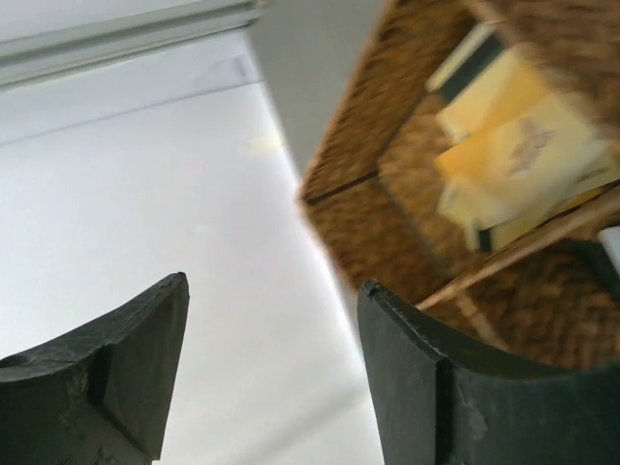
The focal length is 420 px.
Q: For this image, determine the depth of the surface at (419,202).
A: about 31.1 cm
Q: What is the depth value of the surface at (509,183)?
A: about 21.9 cm
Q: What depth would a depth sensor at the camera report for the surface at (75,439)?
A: about 6.5 cm
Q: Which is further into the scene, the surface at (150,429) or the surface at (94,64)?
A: the surface at (94,64)
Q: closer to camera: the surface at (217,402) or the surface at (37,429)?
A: the surface at (37,429)
